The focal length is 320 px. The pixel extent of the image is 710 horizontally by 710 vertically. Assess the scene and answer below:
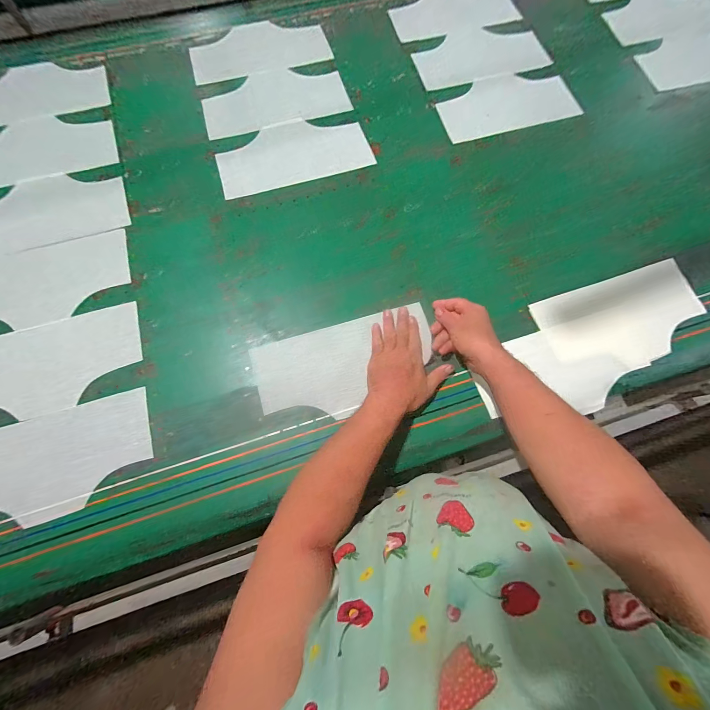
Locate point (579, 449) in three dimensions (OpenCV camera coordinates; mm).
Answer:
(258, 109, 366)

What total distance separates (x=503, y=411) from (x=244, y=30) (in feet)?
3.533

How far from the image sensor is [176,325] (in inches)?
23.73

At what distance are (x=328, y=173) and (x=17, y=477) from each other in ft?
2.706

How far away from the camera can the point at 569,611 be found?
0.227 meters

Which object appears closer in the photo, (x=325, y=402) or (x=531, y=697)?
(x=531, y=697)

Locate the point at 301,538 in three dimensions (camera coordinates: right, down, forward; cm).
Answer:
(-6.0, 20.7, 35.8)

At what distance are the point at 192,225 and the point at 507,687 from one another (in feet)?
2.594

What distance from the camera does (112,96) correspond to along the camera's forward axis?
75.4 centimetres

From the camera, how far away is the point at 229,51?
2.562 ft

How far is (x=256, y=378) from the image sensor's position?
0.563m

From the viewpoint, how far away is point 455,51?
0.788 m

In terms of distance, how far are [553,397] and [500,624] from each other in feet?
0.931

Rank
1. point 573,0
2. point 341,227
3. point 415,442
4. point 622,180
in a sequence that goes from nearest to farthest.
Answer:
point 415,442
point 341,227
point 622,180
point 573,0

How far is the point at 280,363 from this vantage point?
55.4 cm

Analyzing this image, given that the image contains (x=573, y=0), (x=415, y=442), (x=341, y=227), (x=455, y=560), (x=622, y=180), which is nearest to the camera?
(x=455, y=560)

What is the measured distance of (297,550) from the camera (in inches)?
13.71

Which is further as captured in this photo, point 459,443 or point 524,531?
point 459,443

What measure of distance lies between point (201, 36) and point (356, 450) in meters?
1.098

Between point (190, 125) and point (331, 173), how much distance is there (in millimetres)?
361

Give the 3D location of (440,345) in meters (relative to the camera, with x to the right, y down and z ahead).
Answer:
(0.150, -0.017, 0.558)

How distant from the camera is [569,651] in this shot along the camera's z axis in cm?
20.4

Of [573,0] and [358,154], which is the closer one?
[358,154]
